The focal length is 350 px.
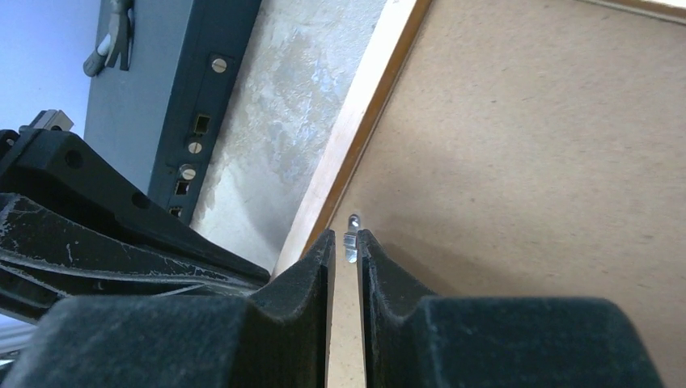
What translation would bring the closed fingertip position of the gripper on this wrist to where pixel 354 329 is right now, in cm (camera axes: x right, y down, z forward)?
(0.4, 4.7, 1.9)

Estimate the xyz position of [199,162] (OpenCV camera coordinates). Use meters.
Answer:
(-0.126, -0.031, 0.293)

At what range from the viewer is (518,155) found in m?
0.115

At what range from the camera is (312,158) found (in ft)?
0.672

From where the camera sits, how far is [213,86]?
0.259 meters

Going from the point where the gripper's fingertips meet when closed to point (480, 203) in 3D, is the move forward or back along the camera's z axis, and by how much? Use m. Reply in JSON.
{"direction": "back", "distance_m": 0.026}

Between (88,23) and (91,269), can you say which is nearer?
(91,269)

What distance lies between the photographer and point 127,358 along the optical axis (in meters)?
0.031

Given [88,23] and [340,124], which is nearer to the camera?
[340,124]

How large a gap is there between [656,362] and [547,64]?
9.0 cm

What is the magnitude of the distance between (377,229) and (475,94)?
0.069 meters

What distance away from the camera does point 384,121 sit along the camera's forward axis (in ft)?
0.502

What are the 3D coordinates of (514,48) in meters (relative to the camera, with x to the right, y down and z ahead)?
(0.055, -0.051, 0.116)

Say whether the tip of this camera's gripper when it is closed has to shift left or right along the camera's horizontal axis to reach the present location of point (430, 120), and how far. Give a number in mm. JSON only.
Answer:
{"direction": "right", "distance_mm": 33}

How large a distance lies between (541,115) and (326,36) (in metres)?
0.130

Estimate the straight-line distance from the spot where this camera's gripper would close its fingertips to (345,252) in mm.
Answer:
24

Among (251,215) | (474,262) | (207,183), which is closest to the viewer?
(474,262)

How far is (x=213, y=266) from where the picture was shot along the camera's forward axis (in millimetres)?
181

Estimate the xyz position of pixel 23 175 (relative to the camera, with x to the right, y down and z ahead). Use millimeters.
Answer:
(-126, -9, 135)

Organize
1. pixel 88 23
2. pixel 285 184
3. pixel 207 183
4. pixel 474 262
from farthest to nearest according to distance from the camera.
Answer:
pixel 88 23 > pixel 207 183 > pixel 285 184 > pixel 474 262

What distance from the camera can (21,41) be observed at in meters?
0.420

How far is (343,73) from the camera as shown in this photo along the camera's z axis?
186 millimetres

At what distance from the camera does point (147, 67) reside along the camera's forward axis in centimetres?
28.1

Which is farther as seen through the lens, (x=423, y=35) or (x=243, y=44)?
(x=243, y=44)

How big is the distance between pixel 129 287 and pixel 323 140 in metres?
0.121

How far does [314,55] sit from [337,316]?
0.146m
